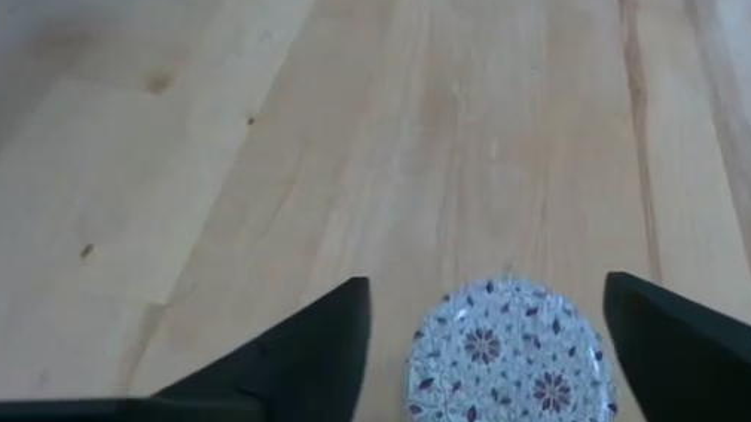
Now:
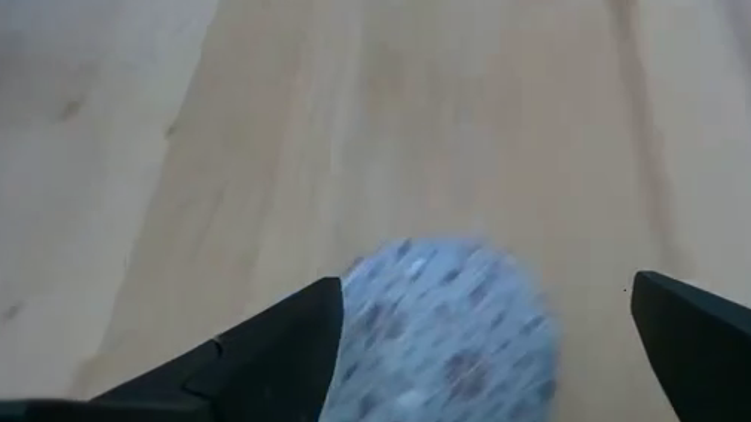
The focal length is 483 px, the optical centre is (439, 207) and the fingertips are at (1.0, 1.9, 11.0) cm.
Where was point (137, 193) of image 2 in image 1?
[216, 168]
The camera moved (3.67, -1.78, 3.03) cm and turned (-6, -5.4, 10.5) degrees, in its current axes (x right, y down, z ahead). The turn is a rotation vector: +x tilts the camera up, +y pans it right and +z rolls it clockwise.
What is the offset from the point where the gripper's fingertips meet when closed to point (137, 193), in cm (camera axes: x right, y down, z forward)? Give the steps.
Match in image 1: (216, 168)
Lens distortion: small
Without the rotation = (216, 168) rotated by (6, 5.4, -10.5) degrees = (259, 156)
Parallax in x = 259 - 137 = 122 px
Pixels from centre = 259 - 439 = -180 px
Depth = (focal length * move right - pixels from centre * move ahead) / parallax = (483 * 3.67 - (-180) * 3.03) / 122 = (1772.61 - (-545.4)) / 122 = 2318.01 / 122 = 19.0 cm
Right of the camera = (x - centre x) * depth / focal length = (137 - 439) * 19.0 / 483 = -11.9 cm
Down from the camera = (y - centre y) * depth / focal length = (193 - 207) * 19.0 / 483 = -0.6 cm
Offset = (right, down, depth) - fingertips = (-11.9, -0.6, 19.0) - (1.0, 1.9, 11.0) = (-12.9, -2.5, 8.0) cm
Is that point where the fingertips would close? no
